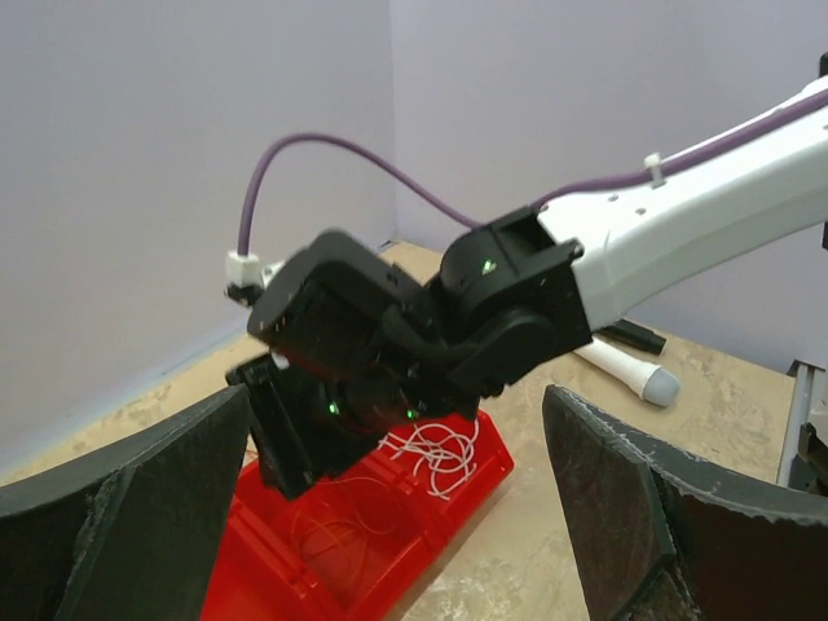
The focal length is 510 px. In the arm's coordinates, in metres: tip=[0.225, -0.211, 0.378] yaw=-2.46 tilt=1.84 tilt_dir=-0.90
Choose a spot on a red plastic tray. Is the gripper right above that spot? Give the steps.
Red plastic tray: at (331, 555)
Where the gripper would land: below the image
Error right in the image ~ -0.080 m
Error up in the image ~ 0.169 m
Image right, in the arm's axes = (cos(yaw), sin(yaw)) = (cos(-2.46), sin(-2.46)) = (-0.777, -0.630)
Image up, in the arm's axes = (-sin(yaw), cos(yaw)) = (0.630, -0.777)
Move = error right * image right + error up * image up = -0.080 * (-0.777, -0.630) + 0.169 * (0.630, -0.777) = (0.169, -0.081) m
Goal = tip + move = (0.225, -0.211) + (0.169, -0.081) = (0.394, -0.292) m
Distance to move = sqrt(0.169**2 + (-0.081)**2) = 0.187 m
Lined up (within 0.02 m)? 0.187 >= 0.02, so no
